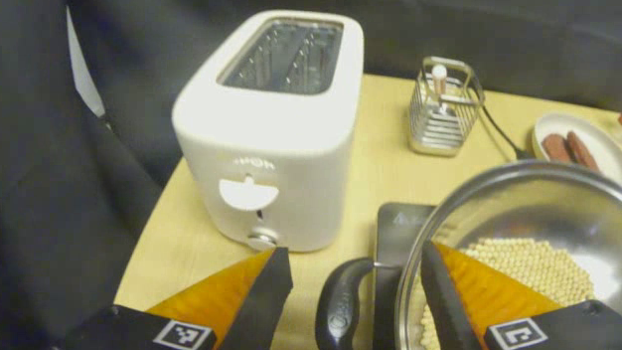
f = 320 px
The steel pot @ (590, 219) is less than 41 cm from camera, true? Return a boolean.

True

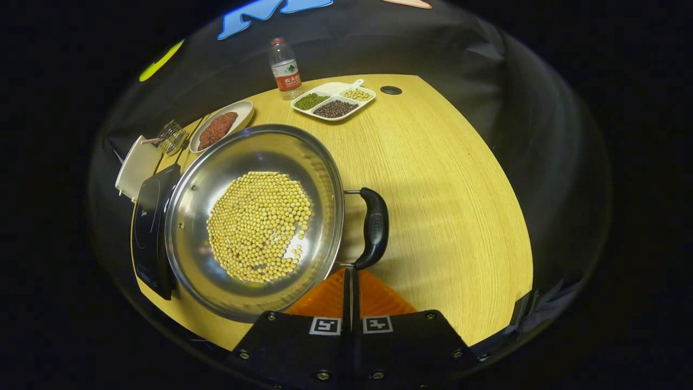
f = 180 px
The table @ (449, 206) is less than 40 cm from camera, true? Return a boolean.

True

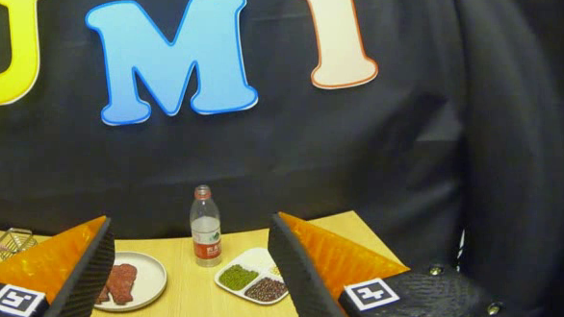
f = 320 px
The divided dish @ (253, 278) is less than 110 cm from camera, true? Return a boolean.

True

